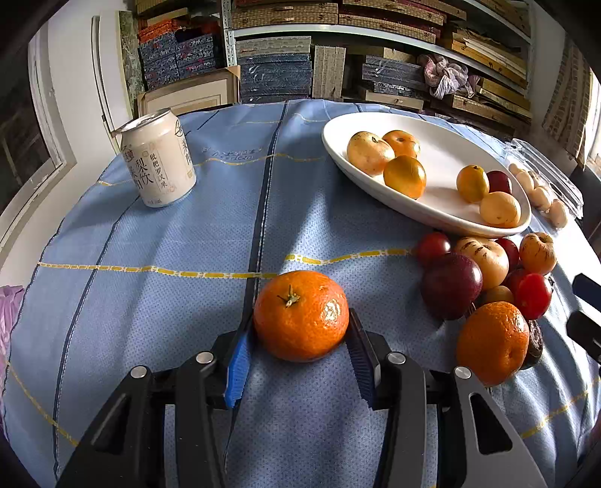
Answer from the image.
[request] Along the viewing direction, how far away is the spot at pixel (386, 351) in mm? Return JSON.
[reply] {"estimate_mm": 82}
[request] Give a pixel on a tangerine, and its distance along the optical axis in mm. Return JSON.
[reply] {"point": [301, 314], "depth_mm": 94}
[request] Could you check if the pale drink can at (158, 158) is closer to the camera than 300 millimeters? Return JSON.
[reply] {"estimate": true}
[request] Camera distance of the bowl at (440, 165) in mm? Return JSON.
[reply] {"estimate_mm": 241}
